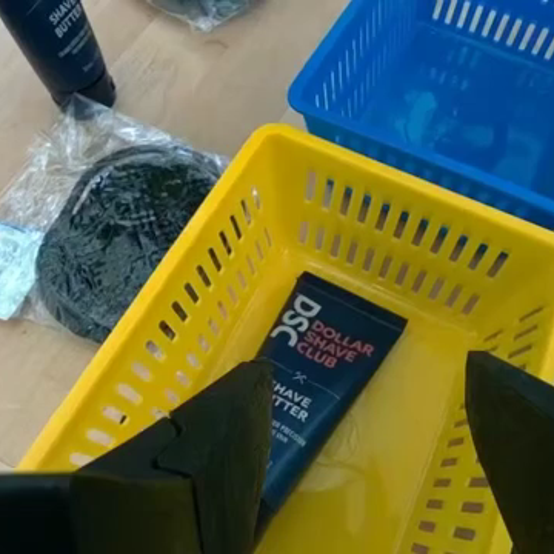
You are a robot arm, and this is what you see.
### To move the view from the bottle at [46, 23] over to the dark navy tube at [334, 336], should the camera pan right or left?
Right.

### Does a push to the left in the image carry the bottle at [46, 23] away from or toward the dark navy tube?
Away from.

### Suppose the image is rotated 180 degrees. Which of the dark navy tube or the bottle at [46, 23] would end up nearer the bottom edge?
The bottle.

### With a gradient filter shading the lower part of the frame, which of the dark navy tube or the bottle at [46, 23] receives heavier shading?
The dark navy tube.

